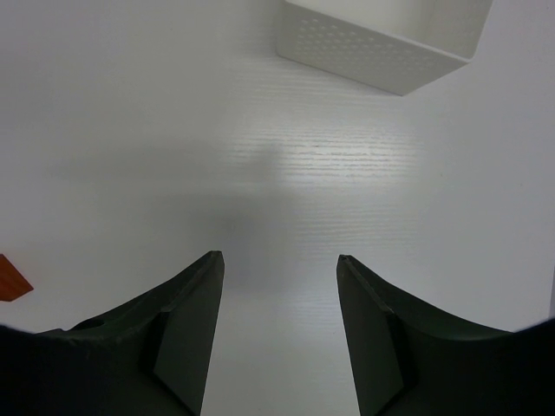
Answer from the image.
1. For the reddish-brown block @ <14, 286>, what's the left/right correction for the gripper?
left 232 mm
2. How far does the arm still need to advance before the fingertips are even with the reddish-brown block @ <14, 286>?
around 65 mm
